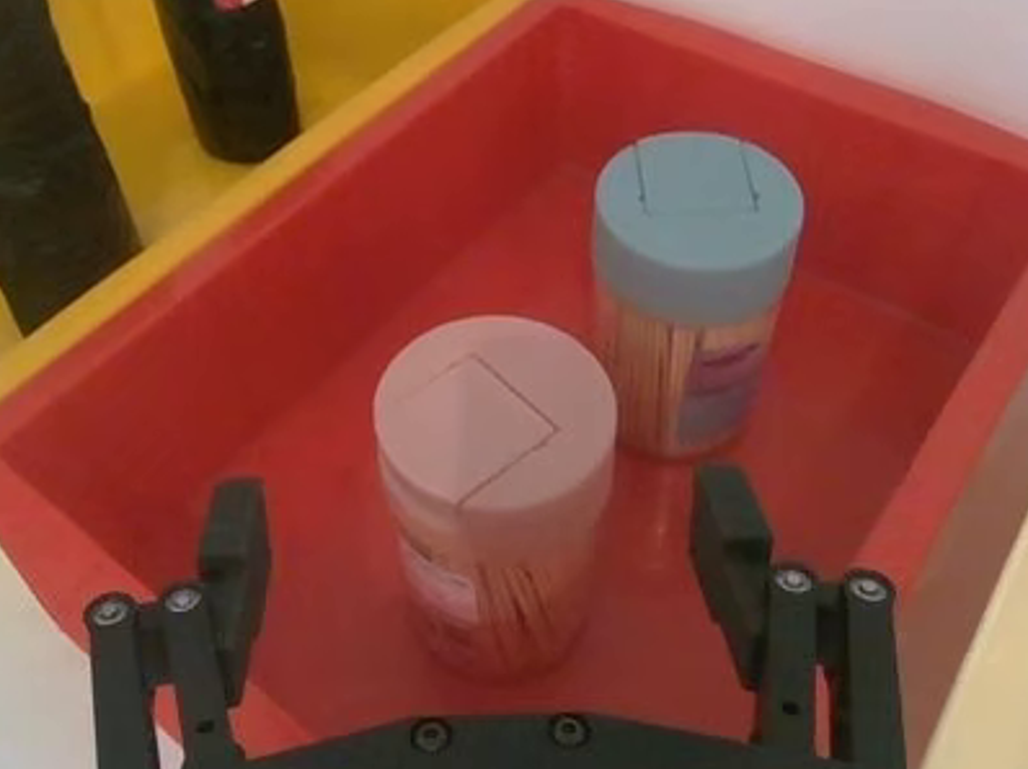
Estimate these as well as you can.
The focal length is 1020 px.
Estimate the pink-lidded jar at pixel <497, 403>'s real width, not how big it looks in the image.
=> Just about 43 millimeters.
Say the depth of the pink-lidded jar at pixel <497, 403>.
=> It's 203 millimeters away.
